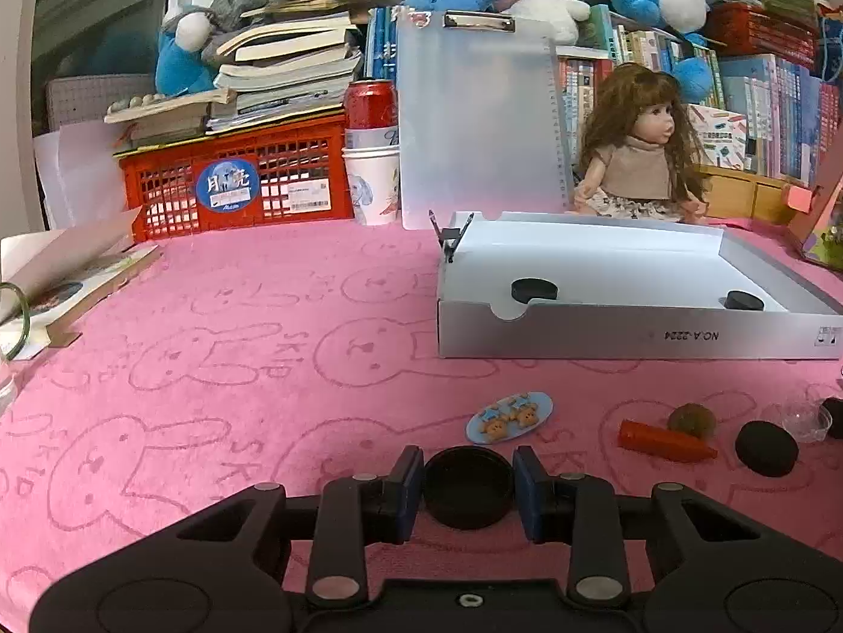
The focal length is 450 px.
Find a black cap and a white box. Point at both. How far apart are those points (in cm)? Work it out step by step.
Black cap: at (469, 495), depth ≈ 15.7 cm
White box: at (642, 338), depth ≈ 24.7 cm
Difference across the image ≈ 11.6 cm
Depth difference = 24.7 − 15.7 = 9.0 cm
Distance = √(difference across the image² + depth difference²) = √(11.6² + 9.0²) = 14.7 cm
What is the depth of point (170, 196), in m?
0.550
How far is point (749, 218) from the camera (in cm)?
63.3
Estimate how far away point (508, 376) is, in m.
0.242
